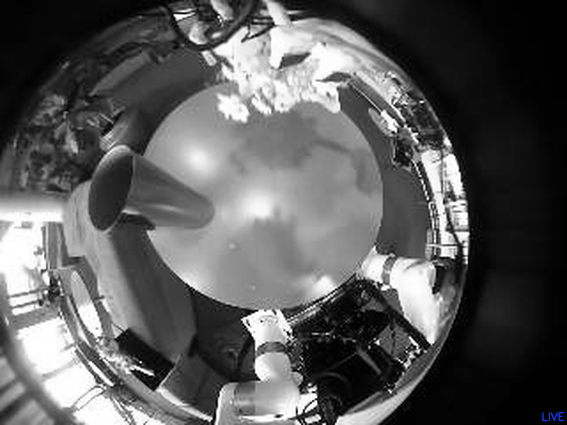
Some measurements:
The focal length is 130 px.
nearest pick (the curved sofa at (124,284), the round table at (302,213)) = round table
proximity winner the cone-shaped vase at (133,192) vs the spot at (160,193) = cone-shaped vase at (133,192)
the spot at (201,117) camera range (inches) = 15
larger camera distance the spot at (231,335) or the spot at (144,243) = spot at (231,335)
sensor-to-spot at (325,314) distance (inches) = 15
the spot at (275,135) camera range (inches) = 13
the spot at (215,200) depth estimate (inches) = 15
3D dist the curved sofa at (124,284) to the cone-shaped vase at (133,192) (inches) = 31
